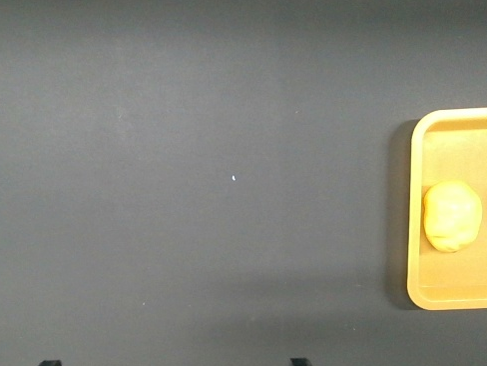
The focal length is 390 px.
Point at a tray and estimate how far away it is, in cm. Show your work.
Pixel: (465, 144)
Edges: (462, 109), (462, 308)
Span in the image = 308 − 109 = 199 px
Actual span ≈ 26.3 cm
Depth = focal length × actual span ÷ span in the image = 390 × 26.3 ÷ 199 = 51.5 cm
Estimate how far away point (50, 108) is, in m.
0.524
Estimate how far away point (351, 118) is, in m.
0.517
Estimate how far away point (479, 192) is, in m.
0.525
